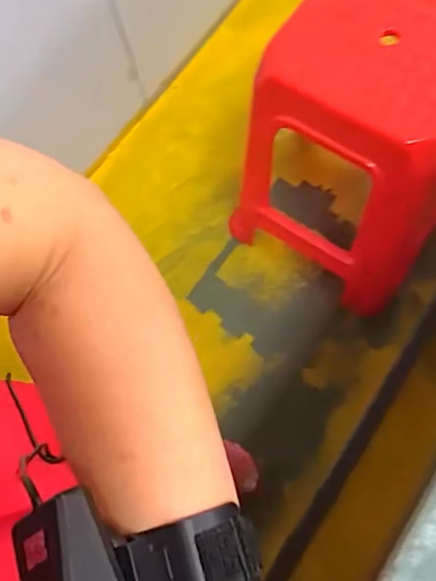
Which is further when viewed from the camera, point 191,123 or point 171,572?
point 191,123

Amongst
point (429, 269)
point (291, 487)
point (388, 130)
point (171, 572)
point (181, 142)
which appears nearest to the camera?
point (171, 572)

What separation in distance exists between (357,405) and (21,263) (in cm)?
111.5

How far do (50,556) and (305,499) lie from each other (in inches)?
37.76

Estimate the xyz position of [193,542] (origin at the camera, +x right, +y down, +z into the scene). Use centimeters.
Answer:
(-0.9, 9.5, 20.9)

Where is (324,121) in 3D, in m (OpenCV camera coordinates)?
(0.152, -0.242, 0.773)

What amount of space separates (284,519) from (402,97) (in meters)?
0.787

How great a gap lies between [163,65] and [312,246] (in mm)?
651

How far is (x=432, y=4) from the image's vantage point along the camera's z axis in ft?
2.604

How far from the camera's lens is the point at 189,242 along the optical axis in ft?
4.268

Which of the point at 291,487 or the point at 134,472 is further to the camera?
the point at 291,487

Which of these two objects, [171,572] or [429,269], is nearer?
[171,572]

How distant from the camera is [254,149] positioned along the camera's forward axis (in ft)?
3.248

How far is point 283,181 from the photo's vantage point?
1.348 metres

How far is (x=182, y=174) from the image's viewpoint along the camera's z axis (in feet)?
4.514

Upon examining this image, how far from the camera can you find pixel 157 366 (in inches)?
8.97

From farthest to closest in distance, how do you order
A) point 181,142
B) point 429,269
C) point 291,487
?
point 181,142 > point 429,269 > point 291,487

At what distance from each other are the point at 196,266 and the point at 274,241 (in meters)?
0.191

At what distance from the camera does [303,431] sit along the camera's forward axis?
1.133 meters

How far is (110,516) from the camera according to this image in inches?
8.63

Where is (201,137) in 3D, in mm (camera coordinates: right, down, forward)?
(-42, -394, 1399)

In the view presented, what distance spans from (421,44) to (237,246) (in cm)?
62.5

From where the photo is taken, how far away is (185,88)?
144.2cm
